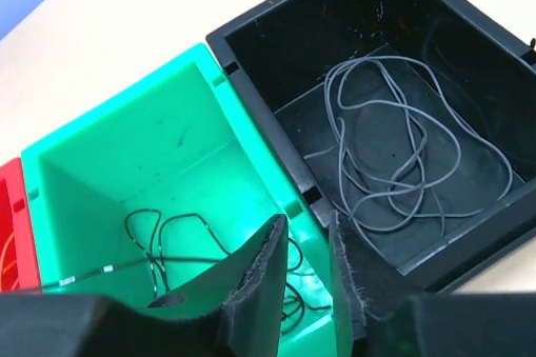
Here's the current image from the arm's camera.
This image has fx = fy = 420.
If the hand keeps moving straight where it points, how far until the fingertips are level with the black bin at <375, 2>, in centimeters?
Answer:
16.8
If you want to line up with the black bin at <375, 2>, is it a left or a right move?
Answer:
right
